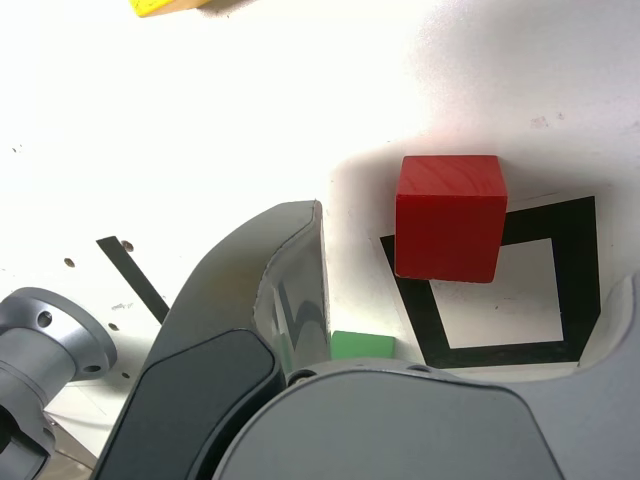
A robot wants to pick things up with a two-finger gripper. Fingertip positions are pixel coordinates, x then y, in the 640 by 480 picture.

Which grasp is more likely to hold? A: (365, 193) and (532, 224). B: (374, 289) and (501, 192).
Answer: A

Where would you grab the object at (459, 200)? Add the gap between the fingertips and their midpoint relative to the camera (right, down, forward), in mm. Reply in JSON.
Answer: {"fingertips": [[376, 202], [520, 207]], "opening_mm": 63, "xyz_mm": [58, -16, 177]}

